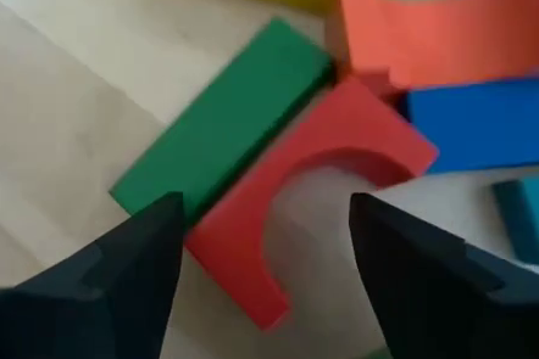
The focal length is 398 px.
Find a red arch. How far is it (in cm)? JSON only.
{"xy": [254, 187], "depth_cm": 10.2}
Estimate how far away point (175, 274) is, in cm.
9.3
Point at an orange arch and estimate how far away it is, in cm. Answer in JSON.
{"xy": [464, 18], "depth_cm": 11.6}
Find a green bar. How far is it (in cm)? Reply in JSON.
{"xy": [226, 135], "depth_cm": 11.8}
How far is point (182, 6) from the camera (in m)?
0.146
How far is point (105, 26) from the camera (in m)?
0.149
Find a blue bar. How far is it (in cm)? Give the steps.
Location: (512, 116)
Endpoints: (513, 80), (521, 166)
Span in pixels = √((521 - 513)² + (166 - 80)²) = 86 px
Real span ≈ 2.5 cm
Distance from the camera = focal length · real span / span in pixels = 398 · 2.5 / 86 = 11.6 cm
